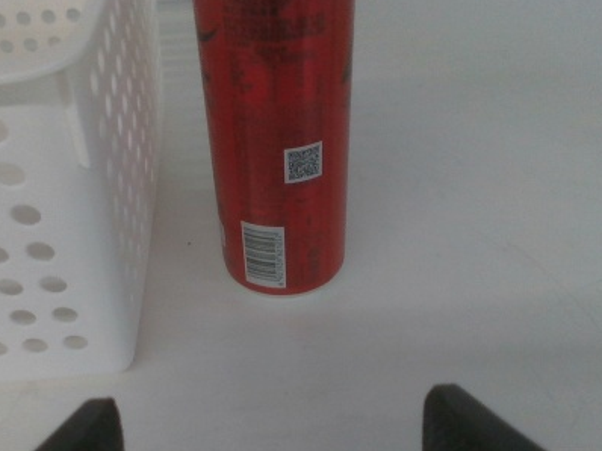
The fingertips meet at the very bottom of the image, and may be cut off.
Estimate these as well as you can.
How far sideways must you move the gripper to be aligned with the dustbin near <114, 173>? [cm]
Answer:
left: 5.4 cm
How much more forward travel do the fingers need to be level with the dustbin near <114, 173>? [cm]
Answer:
around 13.8 cm
